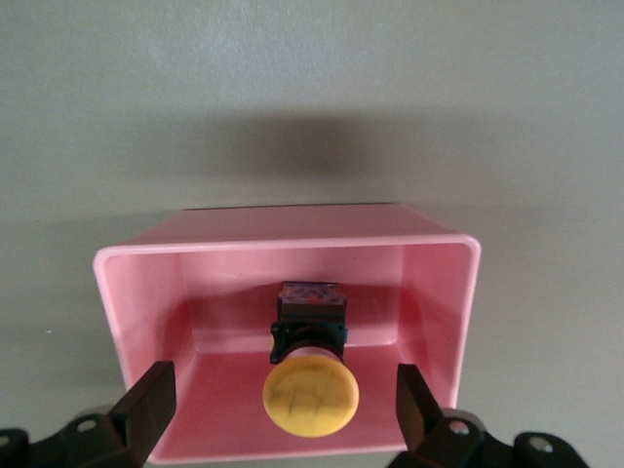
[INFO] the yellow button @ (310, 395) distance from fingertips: 1.8 centimeters
